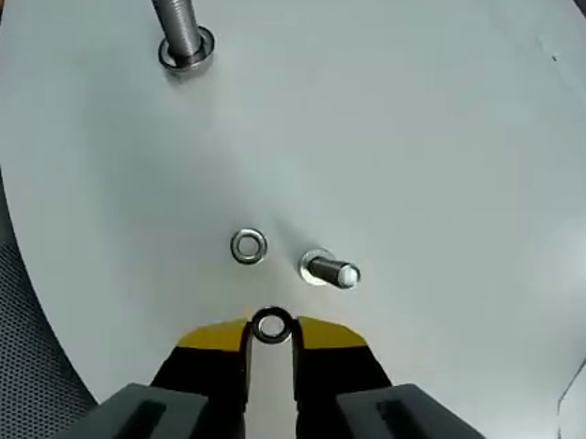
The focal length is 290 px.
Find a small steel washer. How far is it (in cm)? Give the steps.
Pixel: (245, 235)
Edges: (230, 246), (266, 246)
Size in pixels = 266 − 230 = 36 px
Actual size ≈ 2.0 cm
Distance from the camera = focal length × actual size ÷ size in pixels = 290 × 2.0 ÷ 36 = 16.1 cm
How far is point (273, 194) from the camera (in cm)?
16.2
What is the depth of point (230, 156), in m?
0.166
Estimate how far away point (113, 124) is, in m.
0.170
